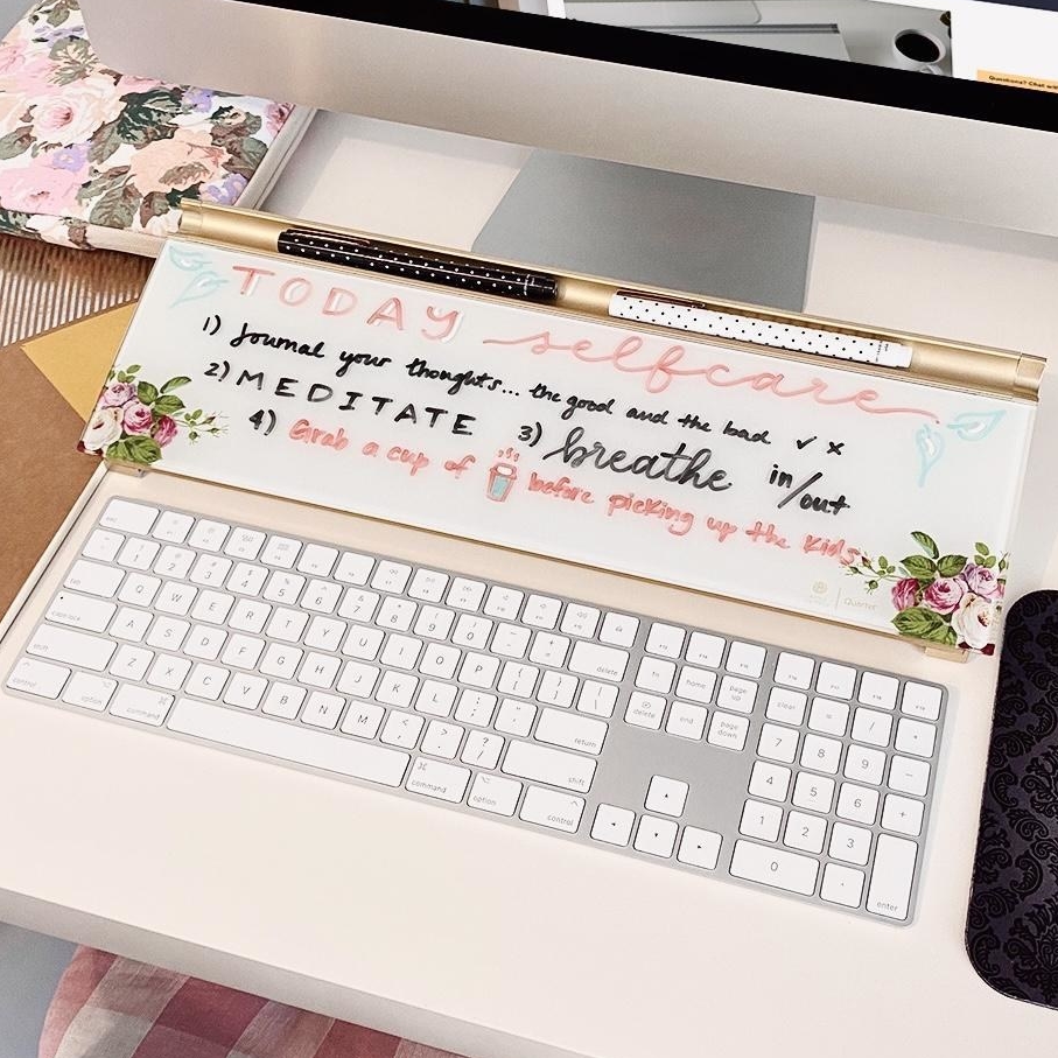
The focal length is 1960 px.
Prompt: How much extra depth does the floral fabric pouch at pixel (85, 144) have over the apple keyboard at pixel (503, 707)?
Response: 229 millimeters

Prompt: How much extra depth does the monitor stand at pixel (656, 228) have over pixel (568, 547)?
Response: 145 millimeters

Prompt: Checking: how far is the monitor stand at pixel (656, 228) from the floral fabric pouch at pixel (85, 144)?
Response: 339 millimeters

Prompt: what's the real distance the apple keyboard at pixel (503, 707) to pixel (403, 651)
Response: 57 millimeters

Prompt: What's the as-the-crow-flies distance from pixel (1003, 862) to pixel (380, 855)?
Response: 282 millimeters

